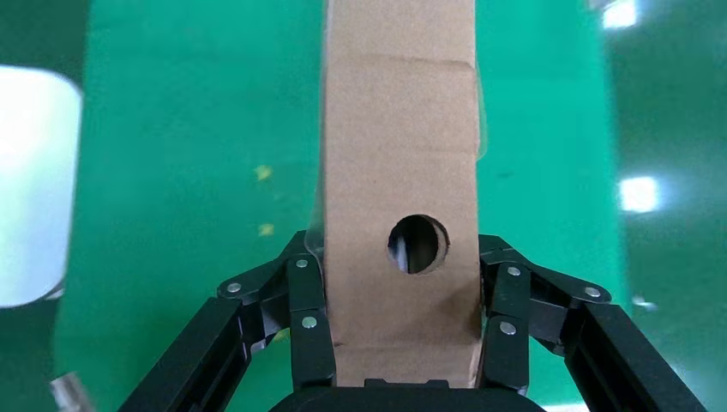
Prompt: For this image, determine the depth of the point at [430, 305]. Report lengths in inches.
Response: 4.6

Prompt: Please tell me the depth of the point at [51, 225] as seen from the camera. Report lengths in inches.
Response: 15.0

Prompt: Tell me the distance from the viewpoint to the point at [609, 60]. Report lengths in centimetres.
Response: 49.2

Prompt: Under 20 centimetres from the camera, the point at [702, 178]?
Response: No.

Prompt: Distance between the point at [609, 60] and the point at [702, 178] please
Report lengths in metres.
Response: 0.196

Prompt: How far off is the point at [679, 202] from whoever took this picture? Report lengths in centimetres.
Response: 47.5

